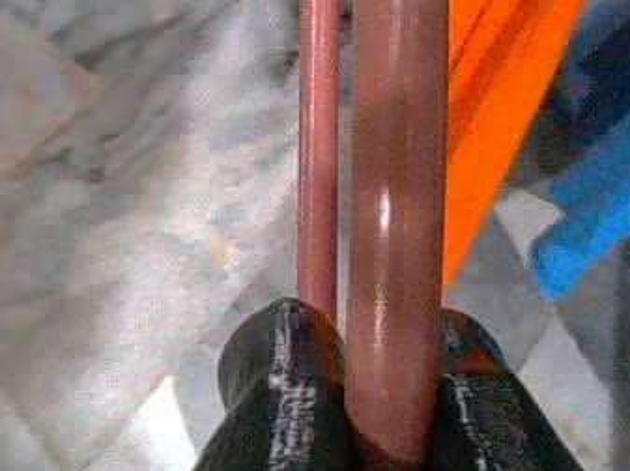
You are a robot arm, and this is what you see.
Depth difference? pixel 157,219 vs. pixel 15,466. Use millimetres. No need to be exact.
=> About 138 mm.
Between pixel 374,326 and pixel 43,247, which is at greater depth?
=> Pixel 43,247.
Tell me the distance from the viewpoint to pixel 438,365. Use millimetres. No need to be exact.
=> About 72 mm.
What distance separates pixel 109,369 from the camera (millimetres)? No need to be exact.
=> About 793 mm.
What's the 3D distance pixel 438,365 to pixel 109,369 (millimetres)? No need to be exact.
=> About 767 mm.
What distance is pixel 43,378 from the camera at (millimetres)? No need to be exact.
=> About 779 mm.
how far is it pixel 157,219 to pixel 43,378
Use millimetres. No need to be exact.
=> About 218 mm.
